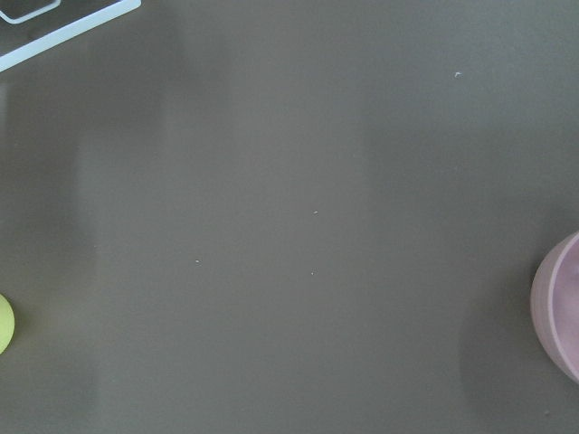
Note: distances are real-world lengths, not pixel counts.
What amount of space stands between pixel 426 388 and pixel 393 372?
2.9cm

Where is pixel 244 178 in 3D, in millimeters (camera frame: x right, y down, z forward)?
(-36, -33, 336)

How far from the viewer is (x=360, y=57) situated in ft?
1.17

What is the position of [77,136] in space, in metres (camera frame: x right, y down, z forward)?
(-0.166, -0.065, 0.328)

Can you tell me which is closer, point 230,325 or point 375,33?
point 230,325

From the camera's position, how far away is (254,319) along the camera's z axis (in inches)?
12.74

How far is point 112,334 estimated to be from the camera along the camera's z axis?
1.027ft

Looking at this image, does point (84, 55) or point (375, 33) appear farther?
point (375, 33)

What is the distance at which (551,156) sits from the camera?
36.2cm

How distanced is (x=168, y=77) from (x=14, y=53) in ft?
0.38

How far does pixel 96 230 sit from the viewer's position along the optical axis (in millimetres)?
321

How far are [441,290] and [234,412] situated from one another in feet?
0.61

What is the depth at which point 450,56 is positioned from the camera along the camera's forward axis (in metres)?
0.36

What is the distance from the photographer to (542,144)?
1.190 ft

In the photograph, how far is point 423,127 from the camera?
1.164 ft

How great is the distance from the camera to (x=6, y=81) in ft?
1.07

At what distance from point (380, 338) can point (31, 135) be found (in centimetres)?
31.4

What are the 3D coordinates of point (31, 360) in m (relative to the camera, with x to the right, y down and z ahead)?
(-0.189, 0.103, 0.306)

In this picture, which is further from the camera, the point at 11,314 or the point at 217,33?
the point at 217,33

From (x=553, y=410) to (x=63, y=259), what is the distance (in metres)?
0.40

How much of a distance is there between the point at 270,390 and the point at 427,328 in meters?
0.13
